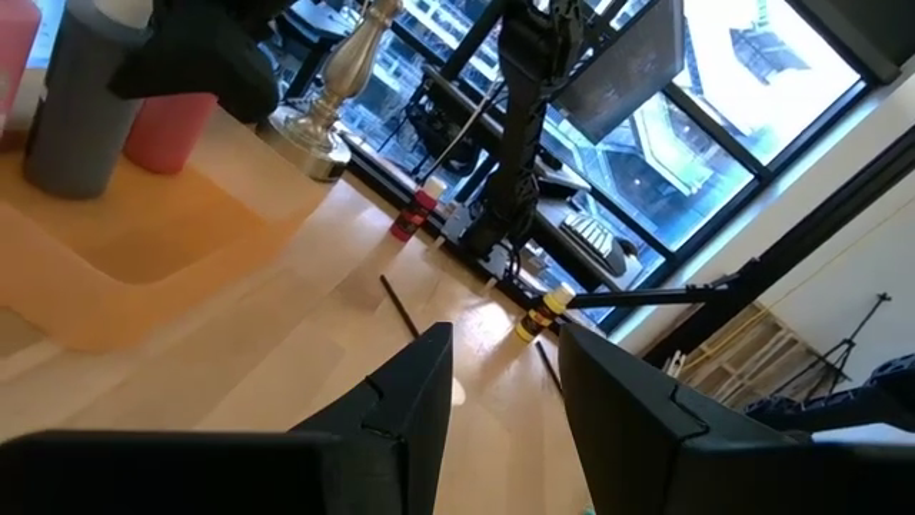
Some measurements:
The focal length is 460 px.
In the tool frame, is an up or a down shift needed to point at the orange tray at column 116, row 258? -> down
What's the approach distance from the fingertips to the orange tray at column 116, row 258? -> 0.212 m
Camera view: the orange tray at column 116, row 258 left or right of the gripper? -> left
